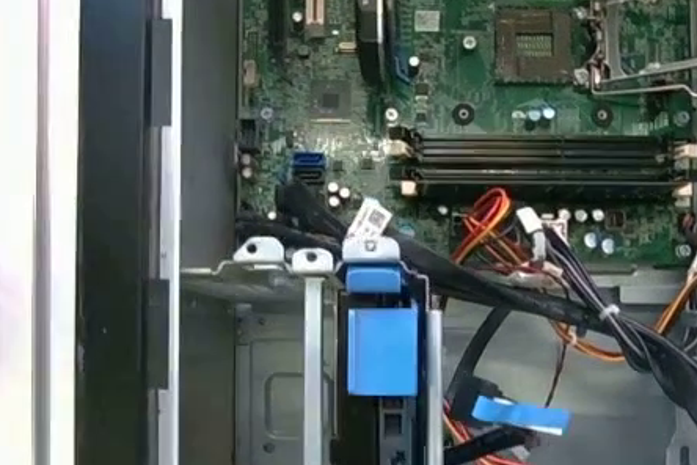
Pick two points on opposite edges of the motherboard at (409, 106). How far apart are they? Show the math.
Physical size ≈ 24.3 cm
Edge pixels: (239, 106), (693, 106)
Apparent size = 693 - 239 = 454 px
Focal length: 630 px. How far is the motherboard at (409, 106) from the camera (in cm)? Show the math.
Depth = focal length · physical size / apparent size = 630 · 24.3 / 454 = 33.7 cm
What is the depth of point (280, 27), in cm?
32.3
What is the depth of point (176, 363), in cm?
18.0
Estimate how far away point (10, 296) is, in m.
0.346
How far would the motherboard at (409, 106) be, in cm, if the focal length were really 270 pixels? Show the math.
Depth = focal length · physical size / apparent size = 270 · 24.3 / 454 = 14.5 cm
